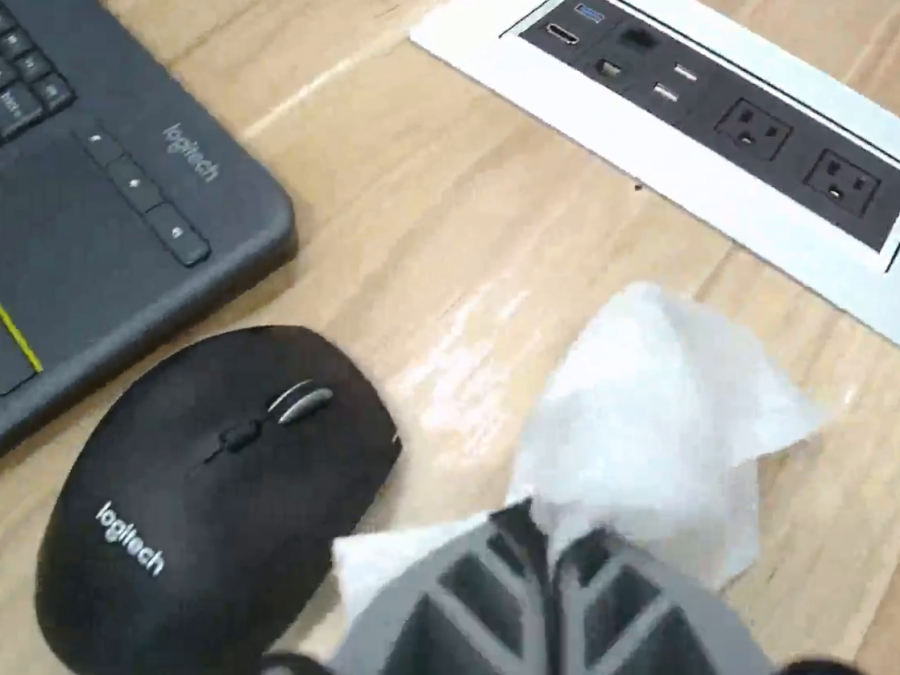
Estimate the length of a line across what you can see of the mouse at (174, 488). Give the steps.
Actual span ≈ 6.7 cm
Opposite edges: (92, 432), (318, 586)
Span in the image = √((318 − 92)² + (586 − 432)²) = 273 px
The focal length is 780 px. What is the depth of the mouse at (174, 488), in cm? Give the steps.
Distance = focal length × actual span / span in the image = 780 × 6.7 / 273 = 19.1 cm
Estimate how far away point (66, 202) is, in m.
0.236
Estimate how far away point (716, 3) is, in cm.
37.6
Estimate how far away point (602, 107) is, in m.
0.320
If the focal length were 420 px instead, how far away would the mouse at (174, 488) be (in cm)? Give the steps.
Distance = focal length × actual span / span in the image = 420 × 6.7 / 273 = 10.3 cm
